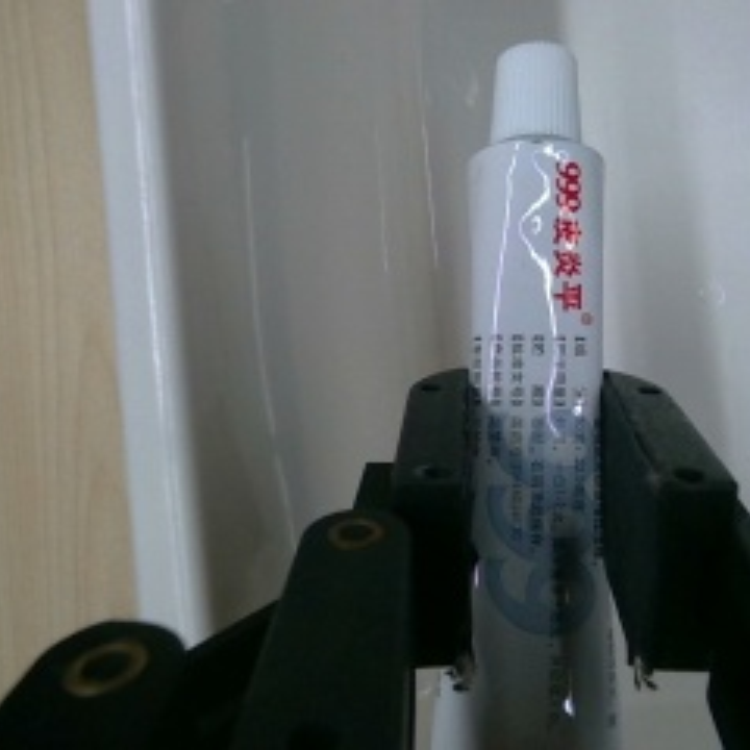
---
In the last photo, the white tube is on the right.
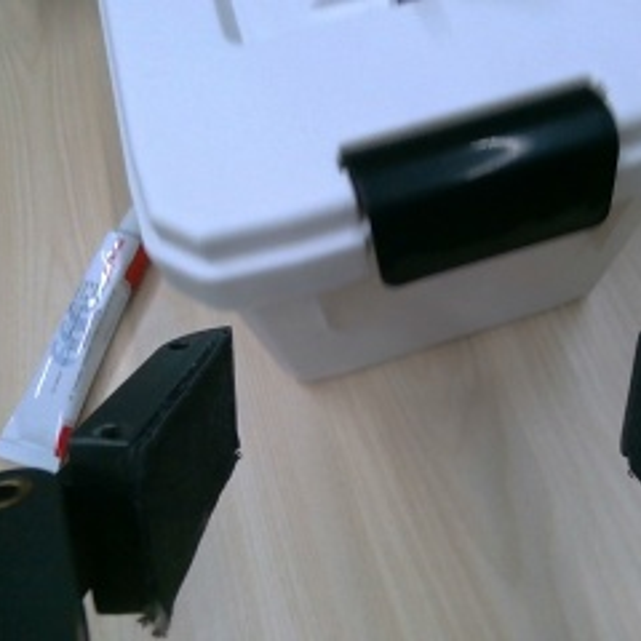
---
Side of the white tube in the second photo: left.
